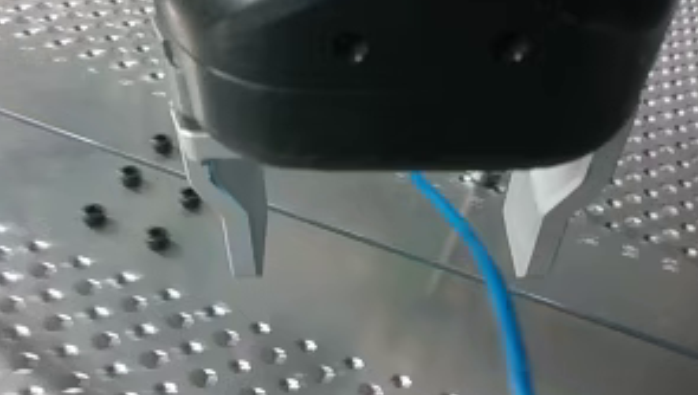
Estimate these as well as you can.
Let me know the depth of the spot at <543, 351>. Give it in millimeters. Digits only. 304
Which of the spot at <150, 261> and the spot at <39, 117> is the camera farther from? spot at <39, 117>
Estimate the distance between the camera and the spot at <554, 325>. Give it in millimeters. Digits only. 317
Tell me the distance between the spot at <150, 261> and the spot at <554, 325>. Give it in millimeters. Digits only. 177
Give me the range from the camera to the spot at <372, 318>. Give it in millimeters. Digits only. 301
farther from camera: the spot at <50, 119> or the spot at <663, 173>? spot at <663, 173>
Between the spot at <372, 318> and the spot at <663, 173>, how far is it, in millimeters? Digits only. 220
